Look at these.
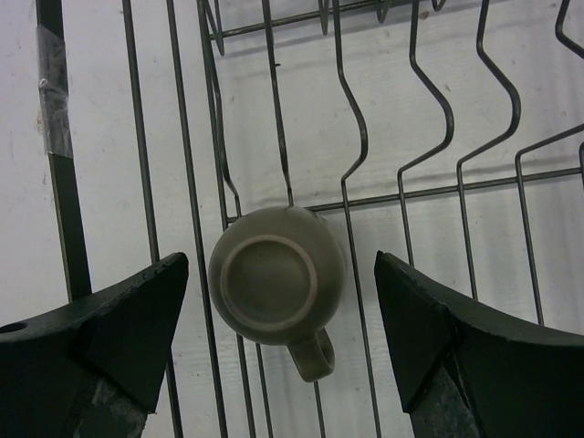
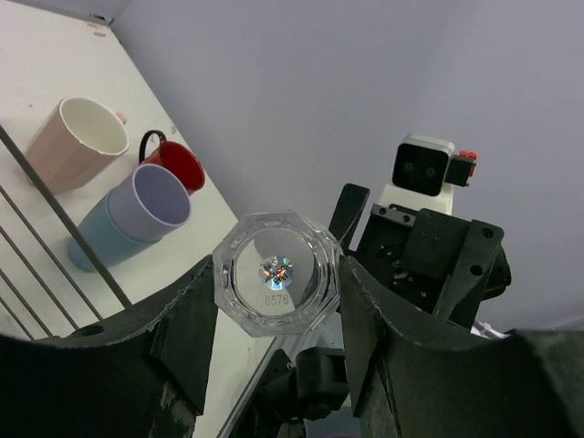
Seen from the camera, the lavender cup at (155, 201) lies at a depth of 42.8 centimeters.
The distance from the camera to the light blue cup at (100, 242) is 39.6 centimeters.
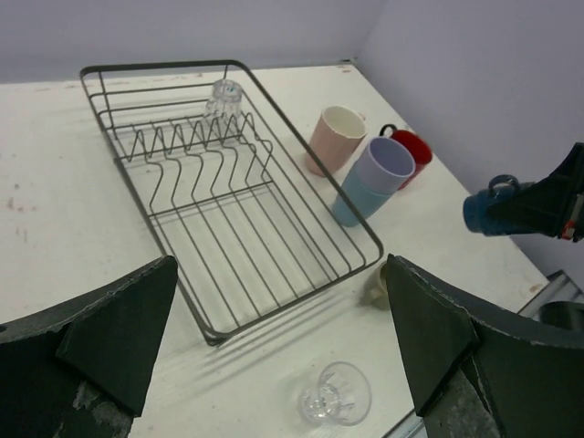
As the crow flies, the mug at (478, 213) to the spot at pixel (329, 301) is 23.4 centimeters.
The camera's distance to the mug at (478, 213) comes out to 45.2 centimeters.
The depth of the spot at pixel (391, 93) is 96.3 centimeters.
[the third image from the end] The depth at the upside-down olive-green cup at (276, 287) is 14.6 centimeters.
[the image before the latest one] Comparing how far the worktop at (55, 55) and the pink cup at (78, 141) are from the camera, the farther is the worktop.
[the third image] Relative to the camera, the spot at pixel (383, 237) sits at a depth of 62.8 centimeters.
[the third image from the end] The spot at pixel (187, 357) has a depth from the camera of 23.3 centimeters.
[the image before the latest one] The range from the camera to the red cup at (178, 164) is 59.5 centimeters.
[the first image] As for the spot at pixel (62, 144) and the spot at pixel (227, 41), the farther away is the spot at pixel (227, 41).
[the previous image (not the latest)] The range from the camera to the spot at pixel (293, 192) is 78.0 centimeters.
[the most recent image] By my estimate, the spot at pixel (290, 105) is 76.1 centimeters from the camera.
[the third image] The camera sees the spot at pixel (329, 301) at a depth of 51.8 centimeters.
